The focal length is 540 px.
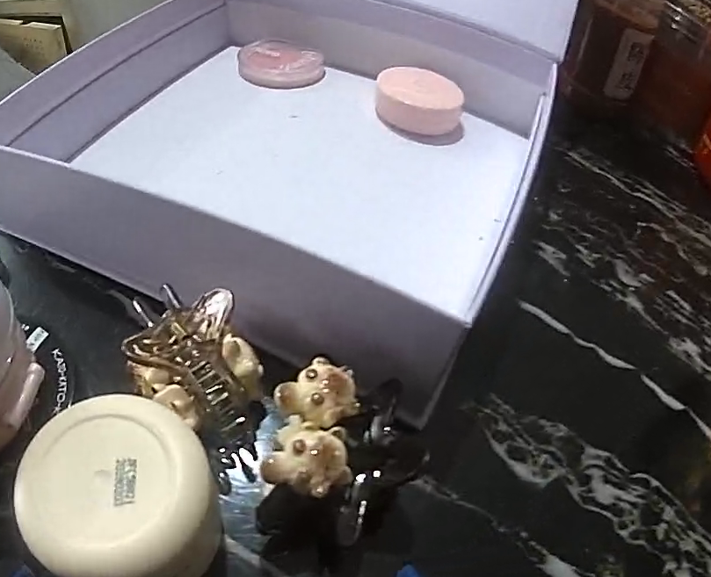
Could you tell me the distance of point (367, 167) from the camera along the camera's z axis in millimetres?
282

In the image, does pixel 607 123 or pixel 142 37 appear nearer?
pixel 142 37

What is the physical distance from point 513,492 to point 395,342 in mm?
73

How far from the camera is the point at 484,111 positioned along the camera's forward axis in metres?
0.334

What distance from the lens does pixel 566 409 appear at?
0.684 feet

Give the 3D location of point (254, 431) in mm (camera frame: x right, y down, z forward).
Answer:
(-33, 47, 174)

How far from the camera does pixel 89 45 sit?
0.821 feet

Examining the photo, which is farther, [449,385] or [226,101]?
[226,101]

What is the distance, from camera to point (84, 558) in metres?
0.104

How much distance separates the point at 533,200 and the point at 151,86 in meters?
0.233

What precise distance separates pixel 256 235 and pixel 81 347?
8.9 cm

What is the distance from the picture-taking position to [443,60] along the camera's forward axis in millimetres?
325

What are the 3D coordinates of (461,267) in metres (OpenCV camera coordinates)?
(0.049, -0.011, 0.247)

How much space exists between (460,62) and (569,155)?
0.089m

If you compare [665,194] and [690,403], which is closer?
[690,403]

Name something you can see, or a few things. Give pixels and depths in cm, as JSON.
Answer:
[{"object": "cream jar", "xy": [119, 501], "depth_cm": 11.6}, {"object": "marble tabletop", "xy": [615, 515], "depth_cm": 18.2}]

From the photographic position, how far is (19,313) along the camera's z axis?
199 millimetres

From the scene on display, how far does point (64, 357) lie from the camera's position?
0.185 meters
